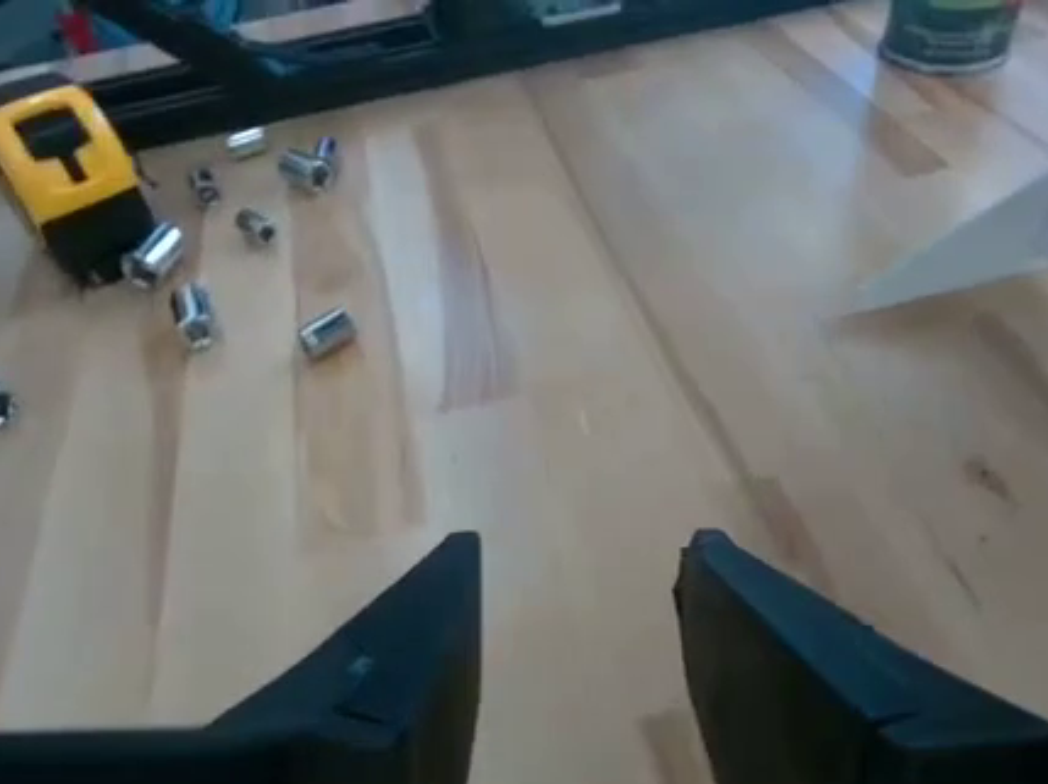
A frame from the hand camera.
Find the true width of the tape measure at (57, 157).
About 0.055 m, judging by the image.

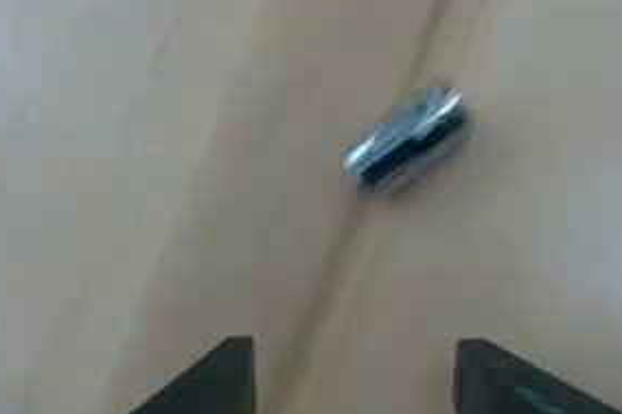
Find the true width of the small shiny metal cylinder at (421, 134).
About 0.011 m, judging by the image.

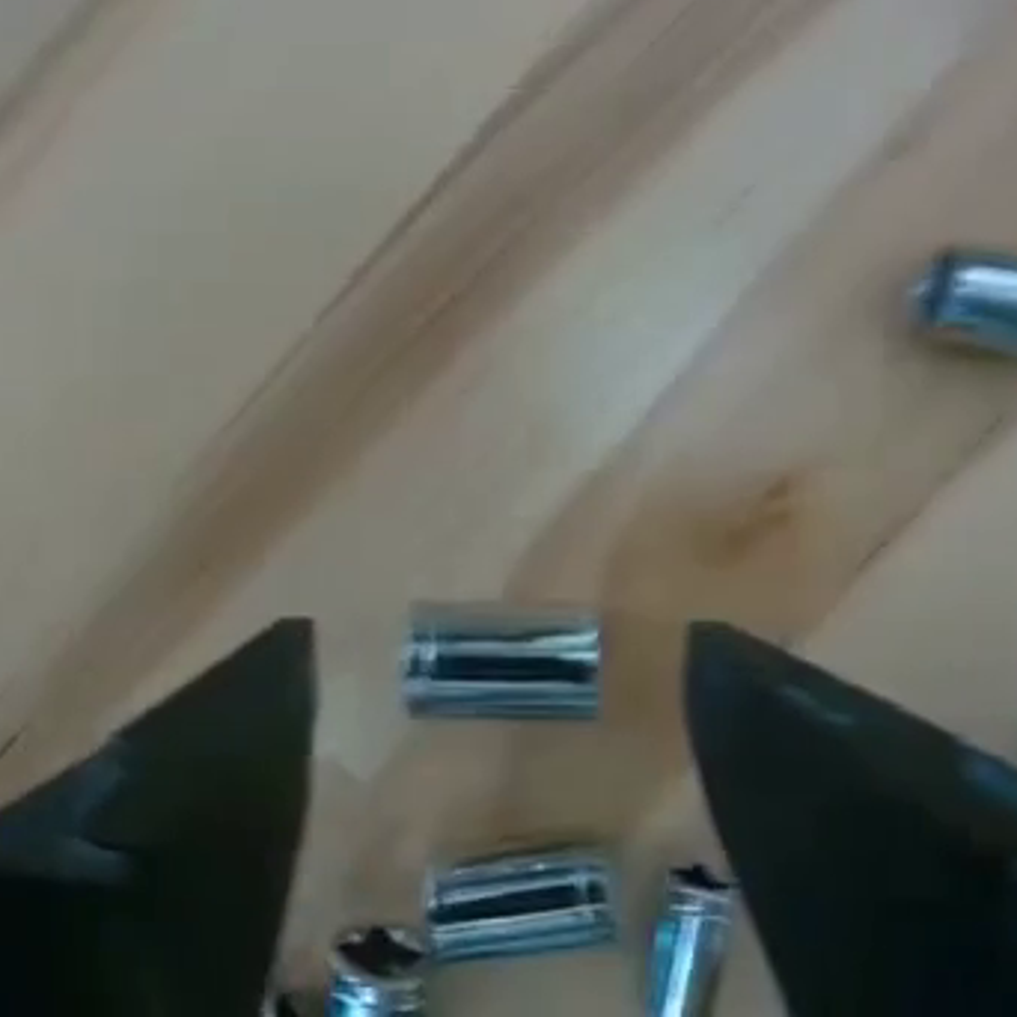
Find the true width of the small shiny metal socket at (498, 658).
About 0.016 m, judging by the image.

